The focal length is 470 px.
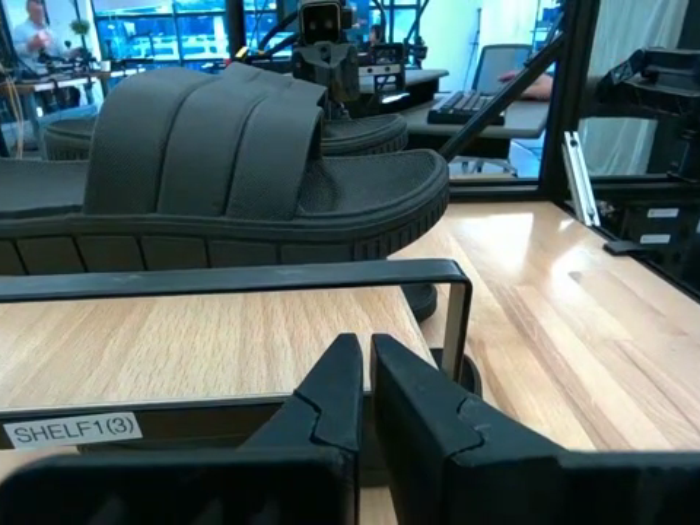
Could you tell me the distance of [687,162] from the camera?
2.646 feet

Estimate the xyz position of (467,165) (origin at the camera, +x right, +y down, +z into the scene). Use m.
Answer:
(0.250, -0.208, 1.036)

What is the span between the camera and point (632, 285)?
51.3 cm

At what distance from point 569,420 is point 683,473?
32.9cm

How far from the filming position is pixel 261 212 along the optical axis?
16.5 centimetres

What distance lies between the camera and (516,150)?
106.1 centimetres

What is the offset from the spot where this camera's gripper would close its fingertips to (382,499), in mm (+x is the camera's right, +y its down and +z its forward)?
(15, 115, 159)

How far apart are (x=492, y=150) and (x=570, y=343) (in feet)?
2.374

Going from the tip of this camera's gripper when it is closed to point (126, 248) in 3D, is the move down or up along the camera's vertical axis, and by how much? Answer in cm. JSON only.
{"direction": "up", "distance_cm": 2.5}

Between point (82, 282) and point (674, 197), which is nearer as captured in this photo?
point (82, 282)

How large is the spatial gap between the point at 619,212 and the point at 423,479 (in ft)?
2.821

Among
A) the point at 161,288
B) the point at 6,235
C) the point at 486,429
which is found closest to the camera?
the point at 486,429

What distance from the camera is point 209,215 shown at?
0.538 ft

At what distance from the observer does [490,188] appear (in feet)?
2.593

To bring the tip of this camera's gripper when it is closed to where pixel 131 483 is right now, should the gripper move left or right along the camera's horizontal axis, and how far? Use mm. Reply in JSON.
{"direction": "left", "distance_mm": 19}

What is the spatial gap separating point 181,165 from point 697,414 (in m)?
0.370

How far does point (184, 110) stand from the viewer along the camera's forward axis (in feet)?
0.550

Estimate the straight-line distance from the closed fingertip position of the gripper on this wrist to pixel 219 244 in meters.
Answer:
0.080

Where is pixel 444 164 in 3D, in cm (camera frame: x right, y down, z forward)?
(4.3, -4.5, 21.9)

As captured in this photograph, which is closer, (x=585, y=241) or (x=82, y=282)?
(x=82, y=282)

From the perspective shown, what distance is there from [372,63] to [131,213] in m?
0.469

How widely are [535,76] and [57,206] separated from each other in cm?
70.7

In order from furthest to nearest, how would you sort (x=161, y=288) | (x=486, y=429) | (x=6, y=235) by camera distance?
1. (x=6, y=235)
2. (x=161, y=288)
3. (x=486, y=429)

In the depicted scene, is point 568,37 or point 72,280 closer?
point 72,280

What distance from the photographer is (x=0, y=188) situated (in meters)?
0.196

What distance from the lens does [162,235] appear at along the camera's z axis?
6.54 inches

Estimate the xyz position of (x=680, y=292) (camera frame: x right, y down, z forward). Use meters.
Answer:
(0.336, 0.031, 0.500)
